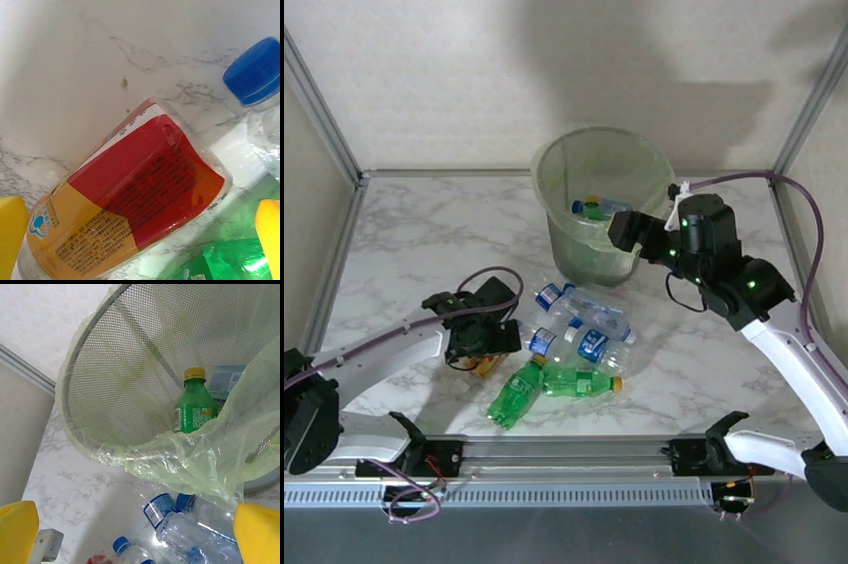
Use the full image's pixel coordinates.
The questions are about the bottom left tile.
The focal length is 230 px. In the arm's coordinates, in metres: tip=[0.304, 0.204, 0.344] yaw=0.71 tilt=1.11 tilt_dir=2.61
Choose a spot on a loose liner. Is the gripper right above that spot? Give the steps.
Loose liner: at (251, 436)
Where the gripper would land: (266, 559)
Gap right in the picture ≈ 0.045 m, after correcting for the viewing angle (in raw pixels, the point is left of the landing spot)
Gap up in the picture ≈ 0.047 m
Picture right, in the arm's axes = (cos(yaw), sin(yaw)) = (cos(0.71), sin(0.71)) = (0.758, 0.652)
Picture up, in the arm's axes = (-sin(yaw), cos(yaw)) = (-0.652, 0.758)
Move = gap right * picture right + gap up * picture up = 0.045 * (0.758, 0.652) + 0.047 * (-0.652, 0.758) = (0.003, 0.065) m
Target = tip + move = (0.304, 0.204) + (0.003, 0.065) = (0.307, 0.269) m
Length of the move = sqrt(0.003^2 + 0.065^2) = 0.065 m
Lined up (within 0.02 m)? 0.065 >= 0.02, so no
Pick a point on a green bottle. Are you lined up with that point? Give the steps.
Green bottle: at (196, 407)
Where the gripper would land: (266, 559)
Gap right in the picture ≈ -0.014 m
Gap up in the picture ≈ 0.169 m
Picture right, in the arm's axes = (cos(yaw), sin(yaw)) = (cos(0.71), sin(0.71)) = (0.758, 0.652)
Picture up, in the arm's axes = (-sin(yaw), cos(yaw)) = (-0.652, 0.758)
Move = gap right * picture right + gap up * picture up = -0.014 * (0.758, 0.652) + 0.169 * (-0.652, 0.758) = (-0.121, 0.119) m
Target = tip + move = (0.304, 0.204) + (-0.121, 0.119) = (0.183, 0.323) m
Length of the move = sqrt((-0.121)^2 + 0.119^2) = 0.170 m
Lined up (within 0.02 m)? 0.170 >= 0.02, so no
